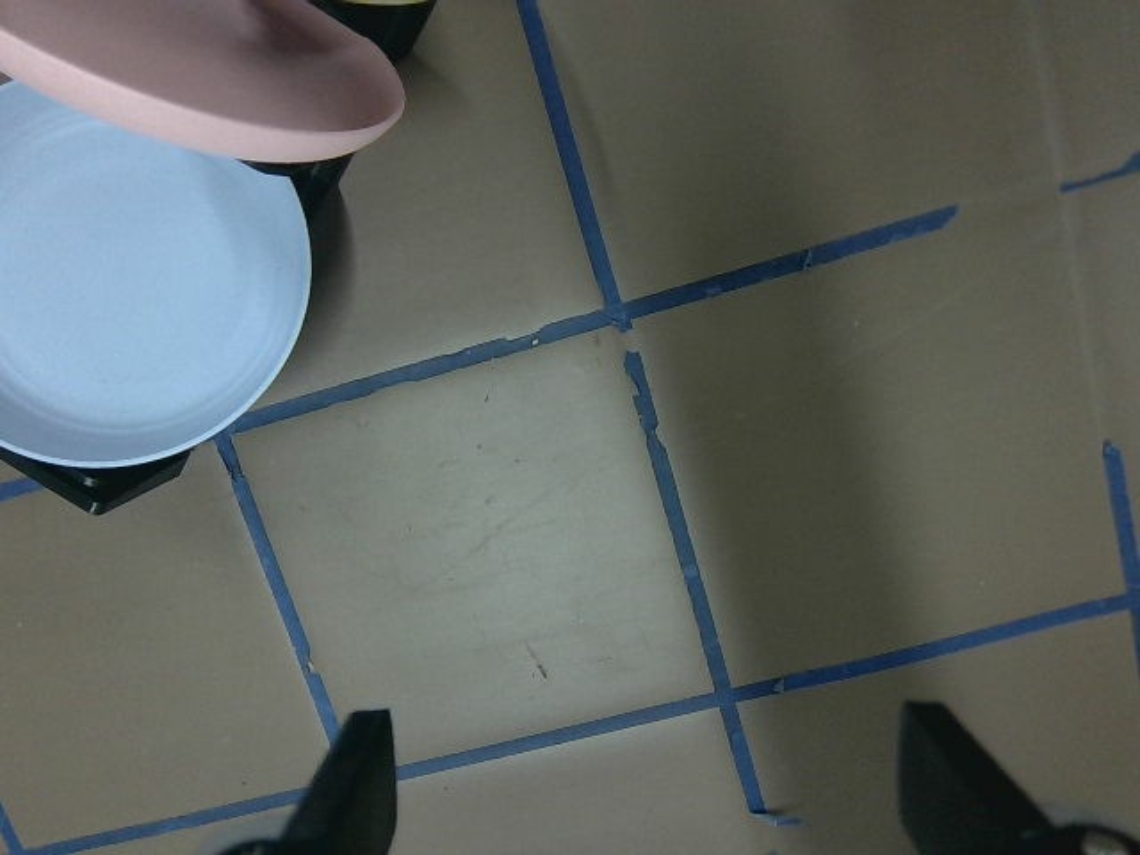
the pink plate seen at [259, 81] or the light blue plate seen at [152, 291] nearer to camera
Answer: pink plate
